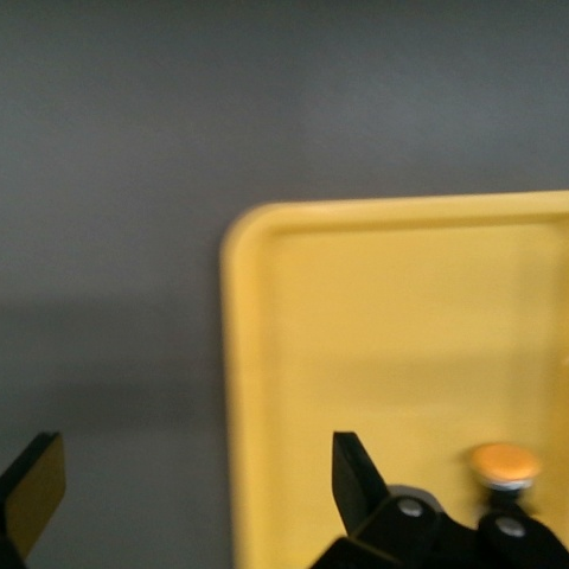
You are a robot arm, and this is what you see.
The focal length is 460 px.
(1) Grasp planning: width of the yellow button at [502, 462]? No need to be exact.
Solution: 0.03m
(2) how far the yellow button at [502, 462] from the yellow tray at [422, 325]
No need to be exact.
Solution: 0.12m
